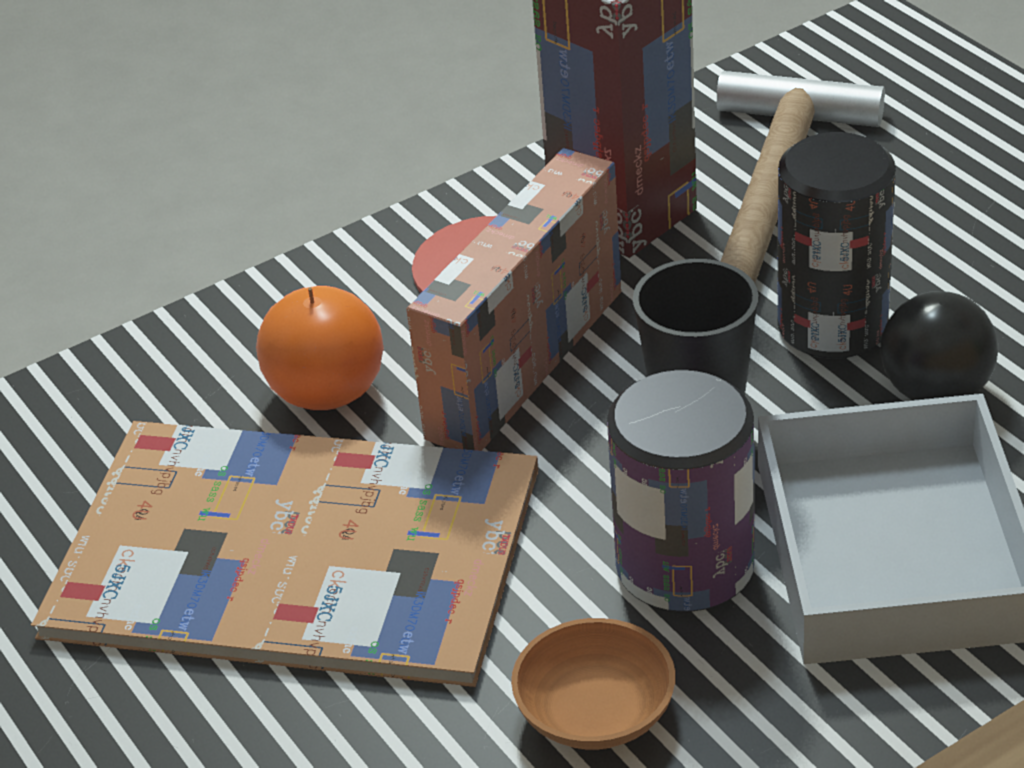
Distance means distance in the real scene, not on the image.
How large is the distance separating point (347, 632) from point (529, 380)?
0.709 feet

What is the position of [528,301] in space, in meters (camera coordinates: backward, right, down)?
(-1.256, 0.009, -0.047)

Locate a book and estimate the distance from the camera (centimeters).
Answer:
[294,552], 119.3 centimeters

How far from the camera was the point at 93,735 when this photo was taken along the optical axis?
1.118m

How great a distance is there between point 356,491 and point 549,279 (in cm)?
16.8

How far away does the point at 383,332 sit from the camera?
1.351 meters

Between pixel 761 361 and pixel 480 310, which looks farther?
pixel 761 361

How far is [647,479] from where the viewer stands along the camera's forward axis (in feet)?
3.588

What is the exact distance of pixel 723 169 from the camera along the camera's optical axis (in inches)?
57.31

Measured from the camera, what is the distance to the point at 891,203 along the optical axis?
1244 mm

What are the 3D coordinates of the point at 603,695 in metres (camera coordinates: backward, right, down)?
(-1.108, 0.046, 0.157)

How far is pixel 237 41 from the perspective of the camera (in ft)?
10.501

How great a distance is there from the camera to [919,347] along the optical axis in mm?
1221

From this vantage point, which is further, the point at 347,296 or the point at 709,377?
the point at 347,296

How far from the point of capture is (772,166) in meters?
1.410

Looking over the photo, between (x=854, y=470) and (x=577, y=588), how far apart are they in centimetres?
17.4

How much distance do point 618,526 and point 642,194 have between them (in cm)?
30.1

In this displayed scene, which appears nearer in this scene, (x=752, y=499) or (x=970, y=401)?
(x=752, y=499)

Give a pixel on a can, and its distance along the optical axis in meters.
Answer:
(682,490), 1.092 meters
